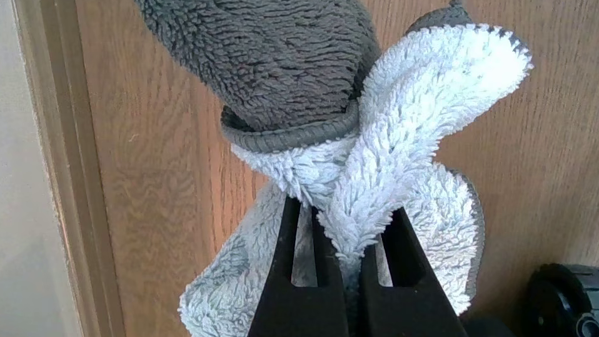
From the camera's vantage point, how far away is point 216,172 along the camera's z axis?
1.623 feet

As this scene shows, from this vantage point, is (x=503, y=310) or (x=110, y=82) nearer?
(x=110, y=82)

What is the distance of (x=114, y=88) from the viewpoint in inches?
17.84

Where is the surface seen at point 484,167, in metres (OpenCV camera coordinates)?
(0.222, 0.000, 0.488)

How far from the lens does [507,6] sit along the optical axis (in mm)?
421

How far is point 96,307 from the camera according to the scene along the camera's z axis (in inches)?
20.04

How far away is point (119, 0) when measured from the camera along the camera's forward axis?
420 millimetres

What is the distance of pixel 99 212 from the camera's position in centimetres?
49.5

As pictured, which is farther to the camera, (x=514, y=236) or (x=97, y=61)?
(x=514, y=236)

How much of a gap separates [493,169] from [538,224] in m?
0.105

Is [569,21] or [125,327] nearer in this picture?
[569,21]

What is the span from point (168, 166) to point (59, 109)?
0.130 meters

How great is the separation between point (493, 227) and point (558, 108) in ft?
0.530

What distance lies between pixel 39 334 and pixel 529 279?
600 mm

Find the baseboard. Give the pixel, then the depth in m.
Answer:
(71, 202), 0.440 m

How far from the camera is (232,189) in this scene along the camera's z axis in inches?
19.80

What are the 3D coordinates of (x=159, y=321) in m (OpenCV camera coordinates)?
(-0.203, 0.221, 0.582)

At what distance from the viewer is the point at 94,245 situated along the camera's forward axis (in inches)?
19.27
